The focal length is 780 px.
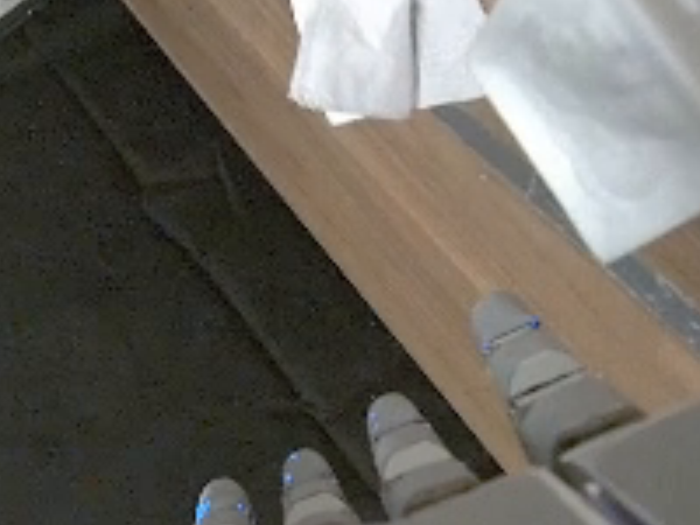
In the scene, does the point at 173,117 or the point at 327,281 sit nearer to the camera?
the point at 327,281

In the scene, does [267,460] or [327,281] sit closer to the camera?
[267,460]

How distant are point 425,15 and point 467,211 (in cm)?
9.1

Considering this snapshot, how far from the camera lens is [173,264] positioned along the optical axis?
0.659 m

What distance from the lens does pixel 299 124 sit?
0.520m

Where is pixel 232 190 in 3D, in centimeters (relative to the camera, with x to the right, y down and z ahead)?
(-10.9, -5.8, 69.5)

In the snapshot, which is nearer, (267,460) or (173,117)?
(267,460)

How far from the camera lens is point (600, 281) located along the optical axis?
30.5cm

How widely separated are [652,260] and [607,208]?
4.29 inches

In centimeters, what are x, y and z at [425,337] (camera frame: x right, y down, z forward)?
(4.3, 4.5, 51.4)

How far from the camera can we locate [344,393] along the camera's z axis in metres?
0.564

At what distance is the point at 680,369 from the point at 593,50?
0.168m

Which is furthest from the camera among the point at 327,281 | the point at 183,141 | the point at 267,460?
the point at 183,141

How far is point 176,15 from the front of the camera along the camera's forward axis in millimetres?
657

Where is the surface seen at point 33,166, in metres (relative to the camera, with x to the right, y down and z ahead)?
(-0.327, -0.092, 0.764)

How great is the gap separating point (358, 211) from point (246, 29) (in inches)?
5.10

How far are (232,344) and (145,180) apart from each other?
0.669 feet

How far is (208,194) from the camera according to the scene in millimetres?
698

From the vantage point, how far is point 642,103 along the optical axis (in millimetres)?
150

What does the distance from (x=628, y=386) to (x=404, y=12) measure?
156 mm

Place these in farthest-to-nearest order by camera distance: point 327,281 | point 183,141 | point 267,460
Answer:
point 183,141
point 327,281
point 267,460

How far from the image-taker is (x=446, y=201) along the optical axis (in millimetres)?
379

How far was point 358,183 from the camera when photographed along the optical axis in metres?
0.475
